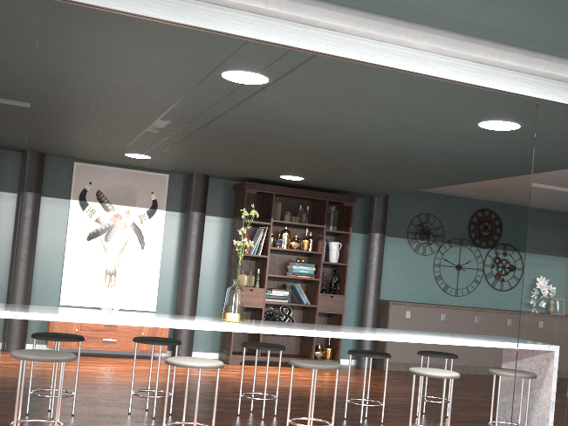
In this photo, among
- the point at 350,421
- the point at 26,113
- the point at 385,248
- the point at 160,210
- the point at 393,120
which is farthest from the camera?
the point at 385,248

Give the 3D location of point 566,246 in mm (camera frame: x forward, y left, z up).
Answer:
(3337, -1242, -147)

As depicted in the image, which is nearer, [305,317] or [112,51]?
[112,51]

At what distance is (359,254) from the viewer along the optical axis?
9387 mm

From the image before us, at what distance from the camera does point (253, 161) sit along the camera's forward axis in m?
7.16

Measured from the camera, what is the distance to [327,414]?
5.79 metres

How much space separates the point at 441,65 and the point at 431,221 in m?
6.75

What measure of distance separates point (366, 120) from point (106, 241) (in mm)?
4350

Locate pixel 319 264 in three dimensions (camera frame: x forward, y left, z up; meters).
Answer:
(8.72, -0.41, -0.58)

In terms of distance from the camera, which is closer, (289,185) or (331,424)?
(331,424)

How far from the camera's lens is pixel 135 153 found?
292 inches

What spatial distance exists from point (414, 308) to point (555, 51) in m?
6.29

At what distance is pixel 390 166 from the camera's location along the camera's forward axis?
6648mm

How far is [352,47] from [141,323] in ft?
7.06

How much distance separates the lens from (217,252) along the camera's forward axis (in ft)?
28.9

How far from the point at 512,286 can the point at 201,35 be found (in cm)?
768

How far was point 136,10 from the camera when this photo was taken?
274cm

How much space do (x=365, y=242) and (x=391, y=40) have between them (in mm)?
6508

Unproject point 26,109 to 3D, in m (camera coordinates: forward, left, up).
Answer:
(2.64, 0.85, 0.34)

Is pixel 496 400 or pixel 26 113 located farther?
pixel 496 400

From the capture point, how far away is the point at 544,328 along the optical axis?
3284 mm

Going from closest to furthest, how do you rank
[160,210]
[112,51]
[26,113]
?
[26,113]
[112,51]
[160,210]

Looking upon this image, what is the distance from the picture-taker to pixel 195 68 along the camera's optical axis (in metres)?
4.03
